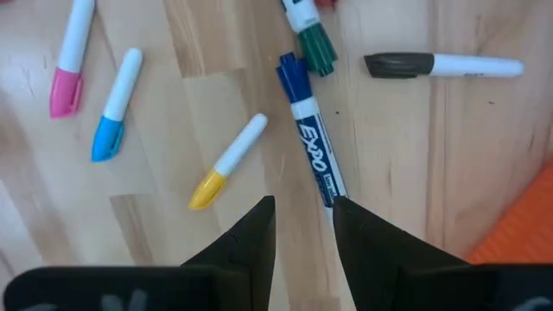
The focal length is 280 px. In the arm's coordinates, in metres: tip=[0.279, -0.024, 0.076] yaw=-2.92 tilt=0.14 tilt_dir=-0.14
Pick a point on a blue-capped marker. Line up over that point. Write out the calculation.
Blue-capped marker: pixel (308, 142)
Spot straight below the gripper: (309, 152)
Error right in the picture ≈ -0.001 m
Error up in the picture ≈ 0.006 m
Picture right, in the arm's axes = (cos(yaw), sin(yaw)) = (cos(-2.92), sin(-2.92)) = (-0.976, -0.220)
Picture up, in the arm's axes = (-sin(yaw), cos(yaw)) = (0.220, -0.976)
Move = error right × picture right + error up × picture up = -0.001 × (-0.976, -0.220) + 0.006 × (0.220, -0.976) = (0.002, -0.006) m
Target = tip + move = (0.279, -0.024) + (0.002, -0.006) = (0.281, -0.030) m
Length of the move = √(0.002² + (-0.006)²) = 0.006 m
Lined up before the move (within 0.02 m)? 0.006 < 0.02, so yes
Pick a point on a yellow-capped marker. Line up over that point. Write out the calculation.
Yellow-capped marker: pixel (226, 164)
Spot straight below the gripper: (309, 152)
Error right in the picture ≈ -0.056 m
Error up in the picture ≈ -0.014 m
Picture right, in the arm's axes = (cos(yaw), sin(yaw)) = (cos(-2.92), sin(-2.92)) = (-0.976, -0.220)
Picture up, in the arm's axes = (-sin(yaw), cos(yaw)) = (0.220, -0.976)
Move = error right × picture right + error up × picture up = -0.056 × (-0.976, -0.220) + (-0.014) × (0.220, -0.976) = (0.052, 0.026) m
Target = tip + move = (0.279, -0.024) + (0.052, 0.026) = (0.331, 0.002) m
Length of the move = √(0.052² + 0.026²) = 0.058 m
Lined up before the move (within 0.02 m)? 0.058 ≥ 0.02, so no
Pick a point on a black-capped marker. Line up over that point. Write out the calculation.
Black-capped marker: pixel (441, 64)
Spot straight below the gripper: (309, 152)
Error right in the picture ≈ 0.073 m
Error up in the picture ≈ 0.052 m
Picture right, in the arm's axes = (cos(yaw), sin(yaw)) = (cos(-2.92), sin(-2.92)) = (-0.976, -0.220)
Picture up, in the arm's axes = (-sin(yaw), cos(yaw)) = (0.220, -0.976)
Move = error right × picture right + error up × picture up = 0.073 × (-0.976, -0.220) + 0.052 × (0.220, -0.976) = (-0.060, -0.067) m
Target = tip + move = (0.279, -0.024) + (-0.060, -0.067) = (0.219, -0.091) m
Length of the move = √((-0.060)² + (-0.067)²) = 0.090 m
Lined up before the move (within 0.02 m)? 0.090 ≥ 0.02, so no
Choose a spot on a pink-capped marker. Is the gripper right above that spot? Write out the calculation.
Pink-capped marker: pixel (70, 60)
Spot straight below the gripper: (309, 152)
Error right in the picture ≈ -0.156 m
Error up in the picture ≈ 0.056 m
Picture right, in the arm's axes = (cos(yaw), sin(yaw)) = (cos(-2.92), sin(-2.92)) = (-0.976, -0.220)
Picture up, in the arm's axes = (-sin(yaw), cos(yaw)) = (0.220, -0.976)
Move = error right × picture right + error up × picture up = -0.156 × (-0.976, -0.220) + 0.056 × (0.220, -0.976) = (0.165, -0.020) m
Target = tip + move = (0.279, -0.024) + (0.165, -0.020) = (0.444, -0.044) m
Length of the move = √(0.165² + (-0.020)²) = 0.166 m
Lined up (within 0.02 m)? 0.166 ≥ 0.02, so no
